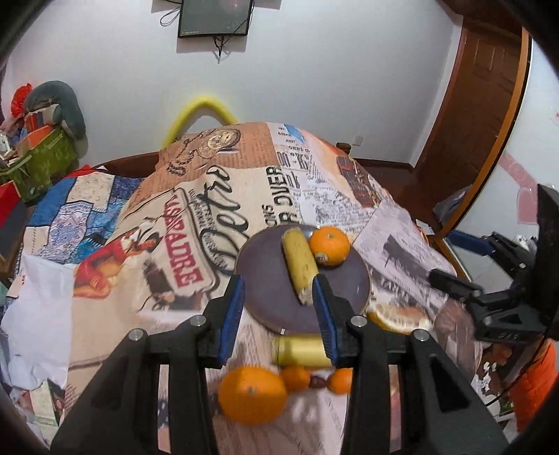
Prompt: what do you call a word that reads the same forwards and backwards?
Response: It's called a palindrome, like "level".

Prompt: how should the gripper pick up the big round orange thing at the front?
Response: Open wide, close around its sides and squeeze gently so it doesn't roll or get crushed.

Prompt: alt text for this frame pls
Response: Gripper view of a patterned cloth with orange and yellow produce-like items, some on a dark plate, and a black robot arm at right.

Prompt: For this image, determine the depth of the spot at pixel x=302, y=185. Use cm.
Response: 50.4cm.

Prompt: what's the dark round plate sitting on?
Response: It's sitting on the patterned cloth with printed lettering.

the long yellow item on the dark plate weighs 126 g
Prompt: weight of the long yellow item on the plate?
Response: 126 g

